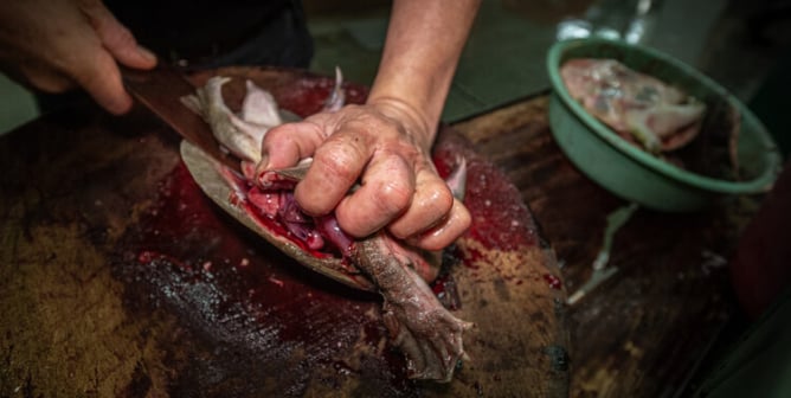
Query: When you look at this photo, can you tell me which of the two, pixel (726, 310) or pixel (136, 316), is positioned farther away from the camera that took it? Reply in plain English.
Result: Pixel (726, 310), it's more distant.
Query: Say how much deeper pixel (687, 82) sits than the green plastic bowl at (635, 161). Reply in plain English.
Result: Close to 11.2 cm.
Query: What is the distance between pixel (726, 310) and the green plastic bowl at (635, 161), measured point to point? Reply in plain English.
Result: It's about 14.7 cm.
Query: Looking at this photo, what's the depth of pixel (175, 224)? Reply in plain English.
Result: I'd say 34.0 cm.
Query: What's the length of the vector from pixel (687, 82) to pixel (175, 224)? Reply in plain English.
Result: It comes to 54.4 cm.
